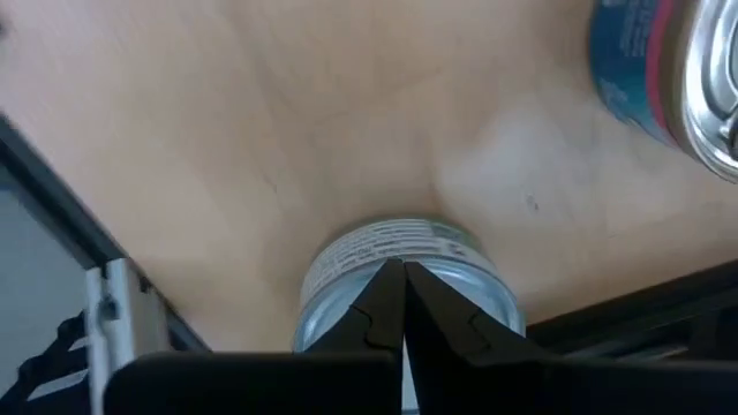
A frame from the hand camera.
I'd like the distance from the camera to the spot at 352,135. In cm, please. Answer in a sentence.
From where the picture was taken, the spot at 352,135 is about 13.5 centimetres away.
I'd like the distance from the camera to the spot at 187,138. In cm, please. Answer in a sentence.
From where the picture was taken, the spot at 187,138 is about 13.2 centimetres away.
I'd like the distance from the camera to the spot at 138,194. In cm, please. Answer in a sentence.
From where the picture was taken, the spot at 138,194 is about 14.0 centimetres away.
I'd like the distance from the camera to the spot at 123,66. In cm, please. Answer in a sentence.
From where the picture was taken, the spot at 123,66 is about 11.9 centimetres away.
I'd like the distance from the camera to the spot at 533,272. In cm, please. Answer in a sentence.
From where the picture was taken, the spot at 533,272 is about 17.0 centimetres away.
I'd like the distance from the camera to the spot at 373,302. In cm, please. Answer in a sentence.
From where the picture was taken, the spot at 373,302 is about 7.5 centimetres away.
